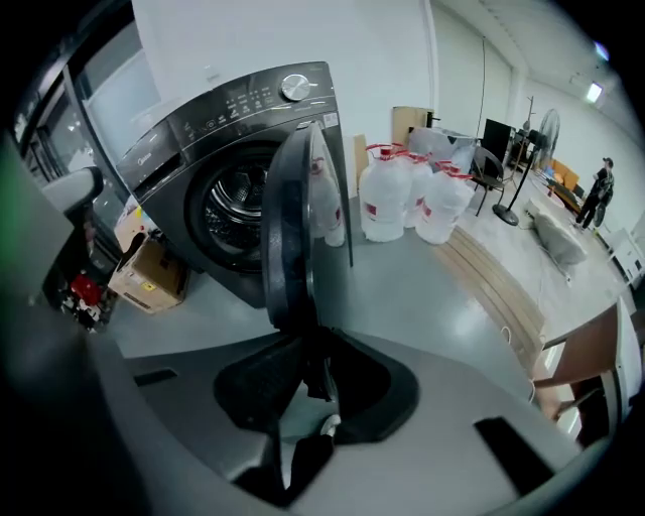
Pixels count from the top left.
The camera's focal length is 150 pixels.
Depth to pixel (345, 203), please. 54.5 cm
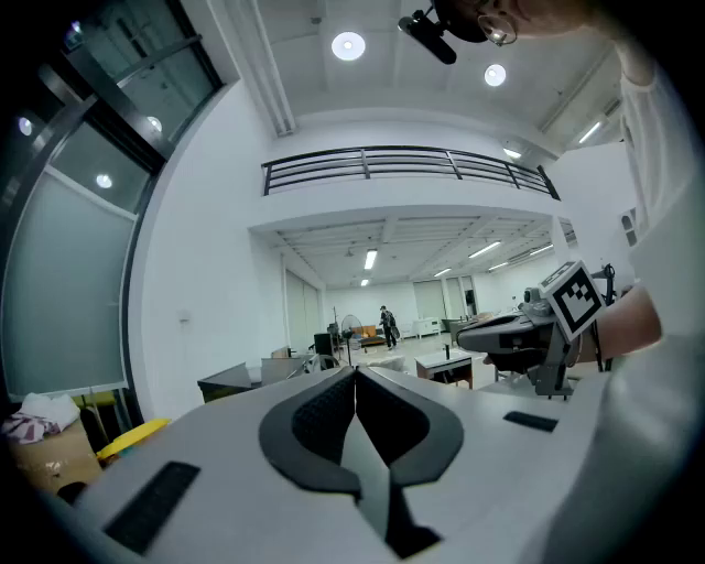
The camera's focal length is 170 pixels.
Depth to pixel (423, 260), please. 506.6 cm
